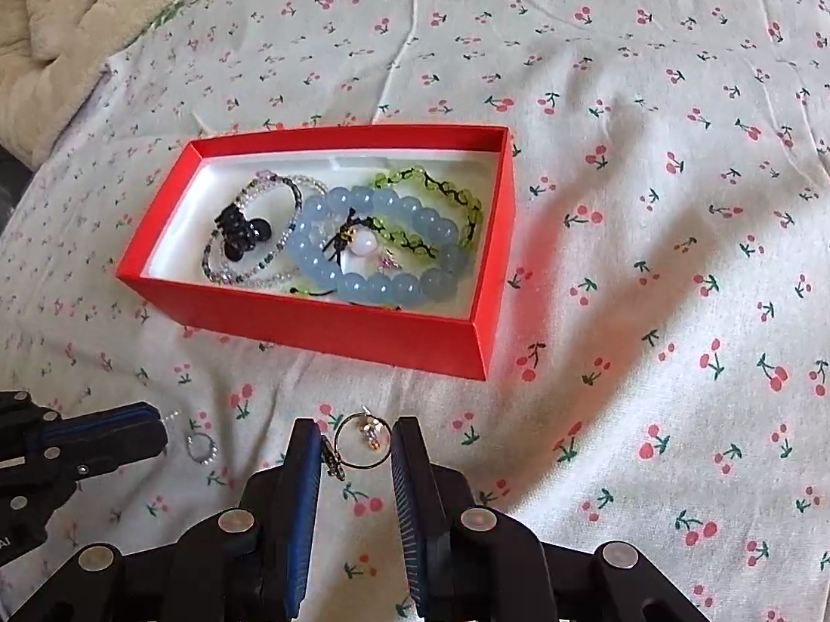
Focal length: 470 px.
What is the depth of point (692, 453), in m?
0.14
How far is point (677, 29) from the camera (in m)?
0.22
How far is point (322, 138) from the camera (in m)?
0.21
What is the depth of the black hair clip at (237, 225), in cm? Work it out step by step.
True size: about 2.3 cm
Edges: (225, 207), (253, 248)
Apparent size = sqrt((253 - 225)^2 + (248 - 207)^2) = 50 px
Depth = focal length * true size / apparent size = 470 * 2.3 / 50 = 21.6 cm
